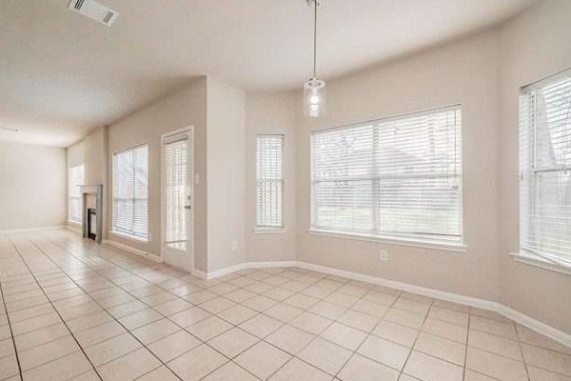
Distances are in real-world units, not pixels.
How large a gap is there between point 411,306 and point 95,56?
14.9ft

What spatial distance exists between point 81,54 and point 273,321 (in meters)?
3.64

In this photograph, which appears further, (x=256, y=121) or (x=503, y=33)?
(x=256, y=121)

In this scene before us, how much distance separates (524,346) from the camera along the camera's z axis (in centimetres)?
197

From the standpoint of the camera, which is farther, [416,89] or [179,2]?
[416,89]

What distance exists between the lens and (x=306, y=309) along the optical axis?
8.40 feet

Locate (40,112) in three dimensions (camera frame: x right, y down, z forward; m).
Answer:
(-4.81, -1.52, 4.74)

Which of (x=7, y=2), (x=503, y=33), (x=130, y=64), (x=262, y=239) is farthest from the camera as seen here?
(x=262, y=239)

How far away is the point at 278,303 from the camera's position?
2680mm

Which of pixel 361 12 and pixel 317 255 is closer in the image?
pixel 361 12

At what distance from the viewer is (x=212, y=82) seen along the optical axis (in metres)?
3.50

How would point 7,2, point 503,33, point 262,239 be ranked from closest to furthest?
point 7,2, point 503,33, point 262,239

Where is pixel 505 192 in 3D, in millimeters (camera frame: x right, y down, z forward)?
(2145, 25, 2466)

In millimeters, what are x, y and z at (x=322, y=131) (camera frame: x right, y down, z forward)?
(549, -884, 3768)

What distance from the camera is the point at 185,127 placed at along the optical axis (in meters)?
3.77

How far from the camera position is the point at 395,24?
2.42 m

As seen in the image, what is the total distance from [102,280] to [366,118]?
422cm

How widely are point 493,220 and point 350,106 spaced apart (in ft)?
6.91

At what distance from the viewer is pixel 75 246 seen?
5515mm

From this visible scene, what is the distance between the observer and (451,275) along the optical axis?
8.97ft

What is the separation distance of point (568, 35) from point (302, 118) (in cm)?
275

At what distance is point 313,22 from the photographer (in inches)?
93.6

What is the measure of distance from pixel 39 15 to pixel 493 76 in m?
4.37
